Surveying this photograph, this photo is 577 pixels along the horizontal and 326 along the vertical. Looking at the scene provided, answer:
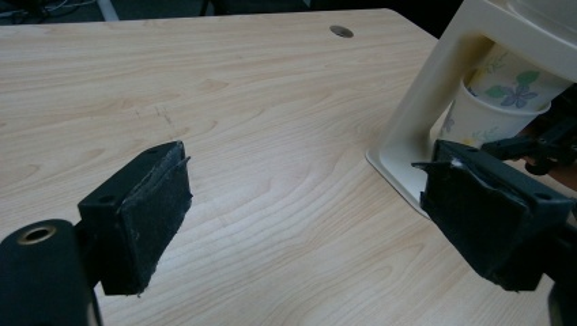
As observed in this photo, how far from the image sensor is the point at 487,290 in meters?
0.27

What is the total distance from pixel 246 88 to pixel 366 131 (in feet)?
0.55

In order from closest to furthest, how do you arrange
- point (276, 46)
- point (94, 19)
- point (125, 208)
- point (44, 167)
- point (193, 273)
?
point (125, 208)
point (193, 273)
point (44, 167)
point (276, 46)
point (94, 19)

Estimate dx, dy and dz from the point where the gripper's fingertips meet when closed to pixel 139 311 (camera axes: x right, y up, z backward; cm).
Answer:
(-11.1, -9.5, -8.6)

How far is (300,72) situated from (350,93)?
0.268 ft

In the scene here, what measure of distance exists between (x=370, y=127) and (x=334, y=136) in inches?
2.57

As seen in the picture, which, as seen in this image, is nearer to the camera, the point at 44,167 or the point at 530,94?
the point at 530,94

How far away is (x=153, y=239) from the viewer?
77 millimetres

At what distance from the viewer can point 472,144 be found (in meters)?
0.28

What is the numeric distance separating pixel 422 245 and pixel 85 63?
0.43 metres

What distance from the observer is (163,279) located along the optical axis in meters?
0.22

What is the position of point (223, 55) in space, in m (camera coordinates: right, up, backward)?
(-0.092, 0.157, -0.429)

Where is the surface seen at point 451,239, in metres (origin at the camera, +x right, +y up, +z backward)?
(0.050, -0.024, -0.090)

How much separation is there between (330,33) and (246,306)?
1.671 ft

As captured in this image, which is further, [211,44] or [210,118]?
[211,44]

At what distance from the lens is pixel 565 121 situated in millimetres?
274

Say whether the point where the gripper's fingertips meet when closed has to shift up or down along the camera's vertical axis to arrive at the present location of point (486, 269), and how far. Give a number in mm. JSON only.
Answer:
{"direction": "down", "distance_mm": 21}

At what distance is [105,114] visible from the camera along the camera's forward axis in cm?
30.5

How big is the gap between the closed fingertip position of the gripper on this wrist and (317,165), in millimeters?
217

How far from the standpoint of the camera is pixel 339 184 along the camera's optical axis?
1.042 feet

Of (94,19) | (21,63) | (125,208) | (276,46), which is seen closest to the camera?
(125,208)

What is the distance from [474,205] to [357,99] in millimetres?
374

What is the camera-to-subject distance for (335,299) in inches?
9.27

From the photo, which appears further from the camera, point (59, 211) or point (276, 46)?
point (276, 46)

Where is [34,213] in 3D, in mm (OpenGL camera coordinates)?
(-194, -40, -225)

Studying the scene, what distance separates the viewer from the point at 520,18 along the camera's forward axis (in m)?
0.20

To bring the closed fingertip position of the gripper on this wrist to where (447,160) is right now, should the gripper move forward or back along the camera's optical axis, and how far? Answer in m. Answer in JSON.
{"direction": "back", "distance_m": 0.022}
